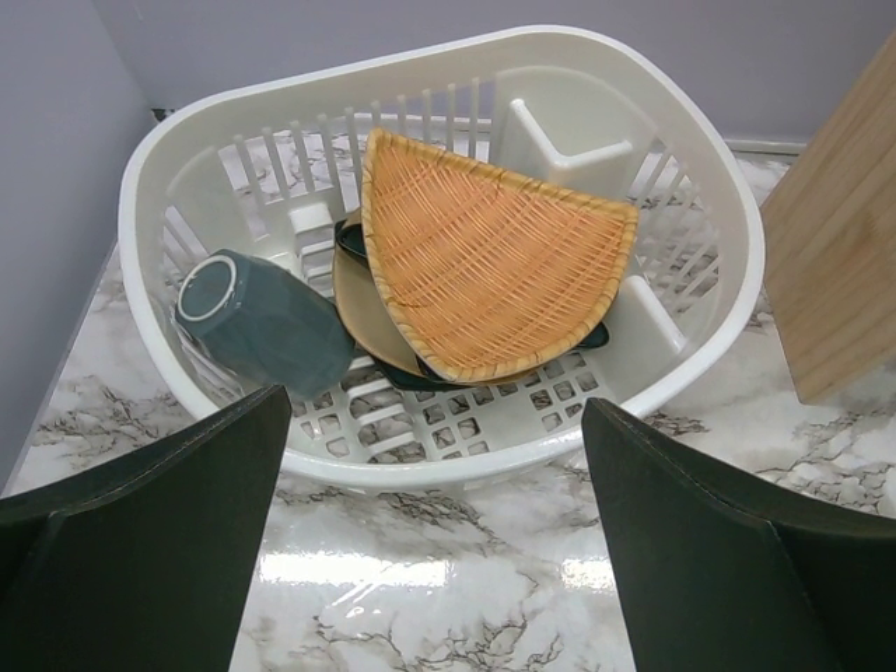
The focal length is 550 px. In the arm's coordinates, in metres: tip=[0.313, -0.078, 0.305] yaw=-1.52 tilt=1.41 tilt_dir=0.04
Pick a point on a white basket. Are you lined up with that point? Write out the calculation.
White basket: at (249, 171)
Where the gripper would land if it went straight down: (423, 569)
Error right in the image ≈ -0.145 m
Error up in the image ≈ 0.280 m
Image right, in the arm's axes = (cos(yaw), sin(yaw)) = (cos(-1.52), sin(-1.52)) = (0.051, -0.999)
Image up, in the arm's axes = (-sin(yaw), cos(yaw)) = (0.999, 0.051)
Move = error right × image right + error up × image up = -0.145 × (0.051, -0.999) + 0.280 × (0.999, 0.051) = (0.272, 0.159) m
New position = tip + move = (0.313, -0.078) + (0.272, 0.159) = (0.585, 0.081) m
Distance to move = √(0.272² + 0.159²) = 0.315 m
Lined up (within 0.02 m)? 0.315 ≥ 0.02, so no
